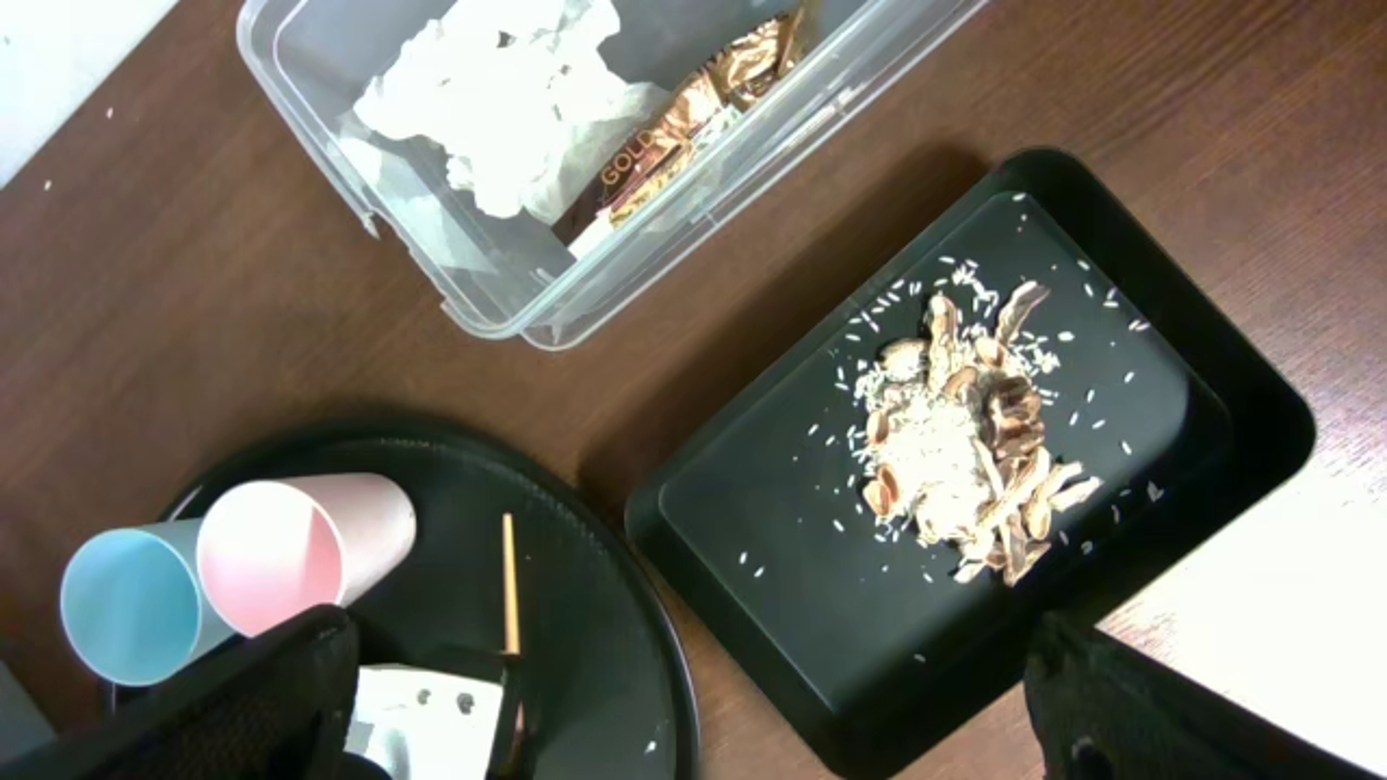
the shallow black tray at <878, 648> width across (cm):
18.9
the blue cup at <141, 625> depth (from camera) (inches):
13.6
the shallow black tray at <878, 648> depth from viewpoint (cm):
36.8
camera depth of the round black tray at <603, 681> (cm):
38.9
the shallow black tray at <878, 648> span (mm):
277
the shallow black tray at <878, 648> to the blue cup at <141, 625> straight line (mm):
373
